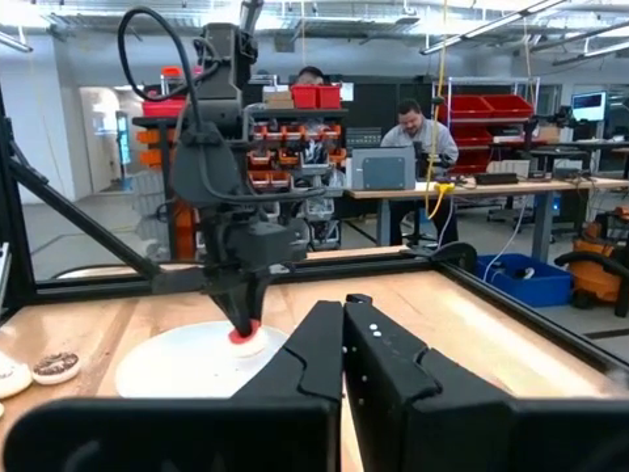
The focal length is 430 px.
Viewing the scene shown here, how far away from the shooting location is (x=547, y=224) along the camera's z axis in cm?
275.8

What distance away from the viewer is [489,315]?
60.5cm

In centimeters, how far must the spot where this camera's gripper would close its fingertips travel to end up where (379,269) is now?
68.0

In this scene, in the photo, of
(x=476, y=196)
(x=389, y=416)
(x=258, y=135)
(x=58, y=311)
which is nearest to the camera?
(x=389, y=416)

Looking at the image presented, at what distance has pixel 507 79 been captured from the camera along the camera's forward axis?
4872 mm

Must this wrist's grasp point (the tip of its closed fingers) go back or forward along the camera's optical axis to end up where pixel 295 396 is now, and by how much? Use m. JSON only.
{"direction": "back", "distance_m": 0.052}

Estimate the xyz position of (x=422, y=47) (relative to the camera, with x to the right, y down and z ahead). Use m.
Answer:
(1.228, -2.145, 4.877)

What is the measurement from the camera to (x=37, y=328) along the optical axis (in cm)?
57.0

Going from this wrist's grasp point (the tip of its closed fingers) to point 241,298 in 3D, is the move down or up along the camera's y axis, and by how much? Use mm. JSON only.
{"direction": "down", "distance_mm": 49}

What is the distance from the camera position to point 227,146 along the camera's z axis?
1.278 feet

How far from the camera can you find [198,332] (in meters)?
0.524

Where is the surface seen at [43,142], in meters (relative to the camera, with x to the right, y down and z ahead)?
(-2.984, -1.032, 4.540)

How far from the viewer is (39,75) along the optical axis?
4.435 metres

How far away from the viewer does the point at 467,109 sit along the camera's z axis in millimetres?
3395

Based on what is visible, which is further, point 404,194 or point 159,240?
point 159,240

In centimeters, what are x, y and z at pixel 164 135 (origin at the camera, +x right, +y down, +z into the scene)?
(-84.1, -56.0, 234.2)

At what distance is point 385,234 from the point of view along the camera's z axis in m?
2.641

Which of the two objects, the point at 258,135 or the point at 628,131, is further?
the point at 628,131

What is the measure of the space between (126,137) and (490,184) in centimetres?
402.2

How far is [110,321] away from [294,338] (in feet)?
1.962

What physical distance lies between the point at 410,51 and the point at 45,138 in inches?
165.71

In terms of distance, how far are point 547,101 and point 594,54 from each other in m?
0.665

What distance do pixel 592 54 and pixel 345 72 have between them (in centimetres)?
277.4

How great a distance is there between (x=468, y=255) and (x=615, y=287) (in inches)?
83.38

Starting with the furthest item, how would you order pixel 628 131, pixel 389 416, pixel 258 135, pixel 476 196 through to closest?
pixel 628 131 > pixel 476 196 > pixel 258 135 > pixel 389 416

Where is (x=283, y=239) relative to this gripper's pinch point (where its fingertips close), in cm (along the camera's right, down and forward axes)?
(-3.9, -1.6, 32.5)

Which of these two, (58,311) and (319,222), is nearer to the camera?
(58,311)
